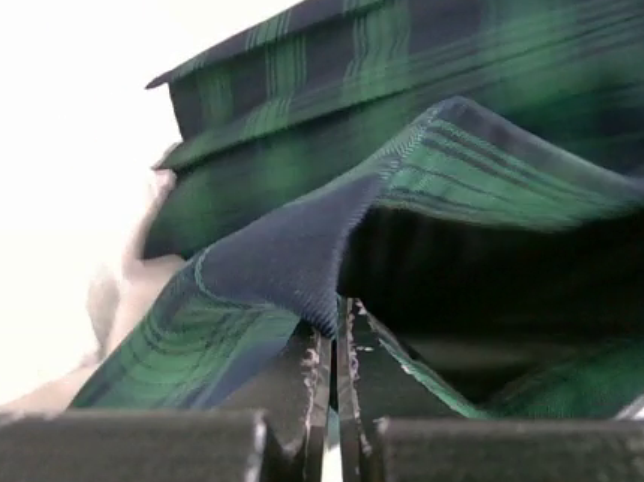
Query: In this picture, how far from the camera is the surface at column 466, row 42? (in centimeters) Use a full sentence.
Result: The distance from the camera to the surface at column 466, row 42 is 28.1 centimeters.
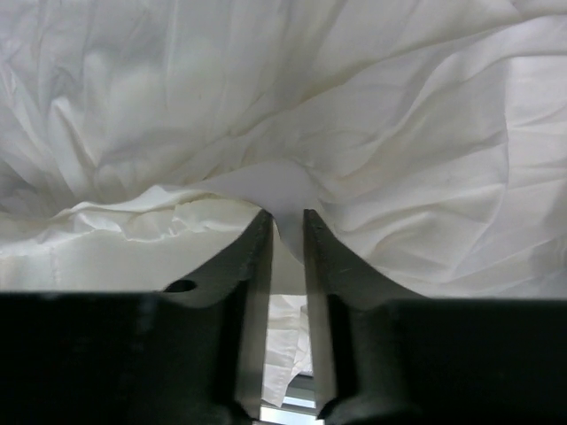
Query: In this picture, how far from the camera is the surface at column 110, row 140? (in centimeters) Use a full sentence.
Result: The distance from the camera to the surface at column 110, row 140 is 26.5 centimeters.
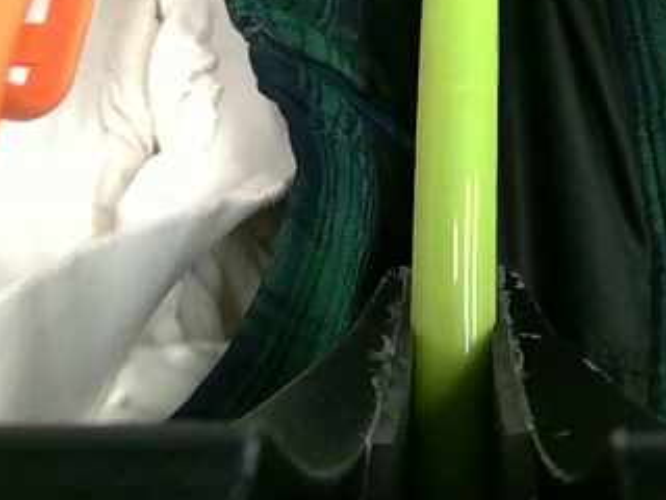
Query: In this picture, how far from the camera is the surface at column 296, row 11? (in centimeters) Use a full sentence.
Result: The distance from the camera to the surface at column 296, row 11 is 17.9 centimeters.
